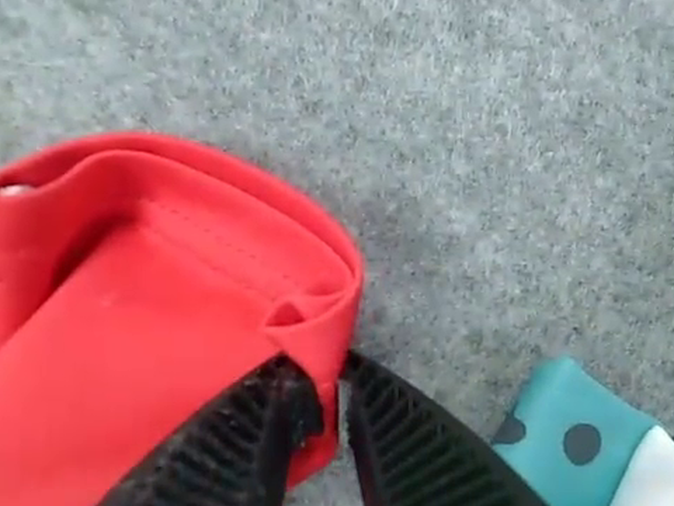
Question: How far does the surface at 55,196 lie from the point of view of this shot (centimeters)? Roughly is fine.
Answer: 12 cm

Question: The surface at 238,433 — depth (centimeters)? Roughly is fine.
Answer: 11 cm

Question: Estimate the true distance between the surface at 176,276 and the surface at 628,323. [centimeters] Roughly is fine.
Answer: 11 cm

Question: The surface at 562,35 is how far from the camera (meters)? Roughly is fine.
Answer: 0.16 m

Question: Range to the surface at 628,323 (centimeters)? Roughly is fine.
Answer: 16 cm

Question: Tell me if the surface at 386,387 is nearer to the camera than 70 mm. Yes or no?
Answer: no

